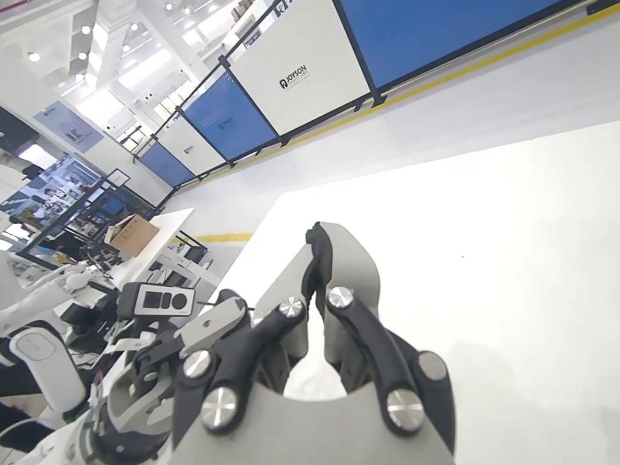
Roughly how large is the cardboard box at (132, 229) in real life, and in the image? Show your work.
Physical size: about 22.5 cm
Opposite edges: (119, 250), (141, 217)
Size in pixels = sqrt((141 - 119)^2 + (250 - 217)^2) = 40 px
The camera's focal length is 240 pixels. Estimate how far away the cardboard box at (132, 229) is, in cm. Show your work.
Distance = focal length * physical size / size in pixels = 240 * 22.5 / 40 = 135.0 cm
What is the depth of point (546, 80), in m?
1.364
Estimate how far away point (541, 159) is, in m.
0.344
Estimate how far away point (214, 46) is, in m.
4.002
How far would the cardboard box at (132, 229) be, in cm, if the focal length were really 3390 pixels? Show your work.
Distance = focal length * physical size / size in pixels = 3390 * 22.5 / 40 = 1906.9 cm
